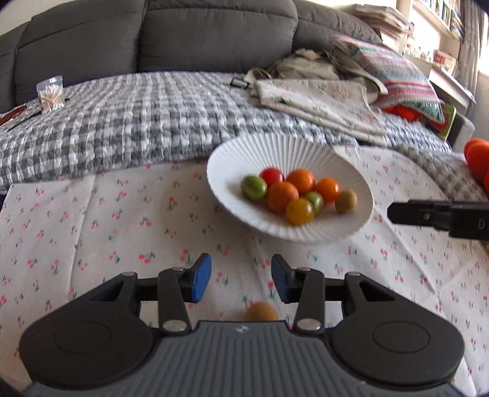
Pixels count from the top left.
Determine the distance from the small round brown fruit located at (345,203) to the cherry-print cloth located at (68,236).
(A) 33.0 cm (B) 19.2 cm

A

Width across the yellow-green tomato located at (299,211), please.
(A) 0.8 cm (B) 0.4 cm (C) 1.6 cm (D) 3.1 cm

D

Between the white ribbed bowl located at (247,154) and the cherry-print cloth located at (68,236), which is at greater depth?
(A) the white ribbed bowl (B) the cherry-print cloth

A

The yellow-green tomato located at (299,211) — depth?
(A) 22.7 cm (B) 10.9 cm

A

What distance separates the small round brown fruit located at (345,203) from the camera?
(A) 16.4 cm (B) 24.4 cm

B

